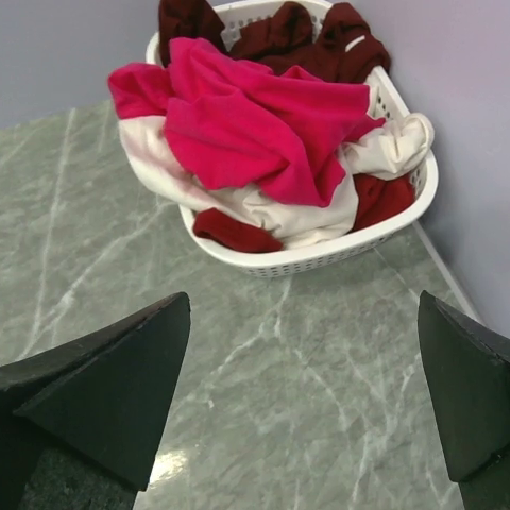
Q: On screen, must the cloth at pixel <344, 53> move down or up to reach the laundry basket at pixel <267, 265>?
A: down
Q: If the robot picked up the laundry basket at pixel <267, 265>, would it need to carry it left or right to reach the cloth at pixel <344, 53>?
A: right
